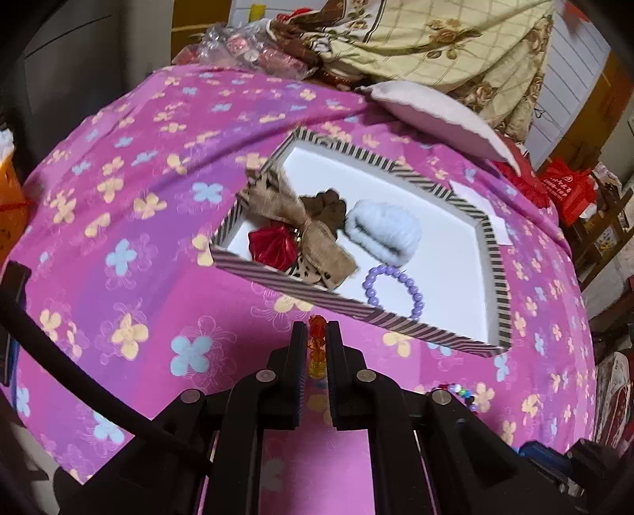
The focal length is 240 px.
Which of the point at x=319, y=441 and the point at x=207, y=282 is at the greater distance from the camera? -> the point at x=207, y=282
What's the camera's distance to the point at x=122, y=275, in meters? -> 0.183 meters
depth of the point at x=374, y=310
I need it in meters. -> 0.192 meters
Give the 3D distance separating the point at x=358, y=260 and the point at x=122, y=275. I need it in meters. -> 0.245 meters
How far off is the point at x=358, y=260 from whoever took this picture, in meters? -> 0.253 meters
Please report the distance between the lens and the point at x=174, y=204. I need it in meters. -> 0.238 meters
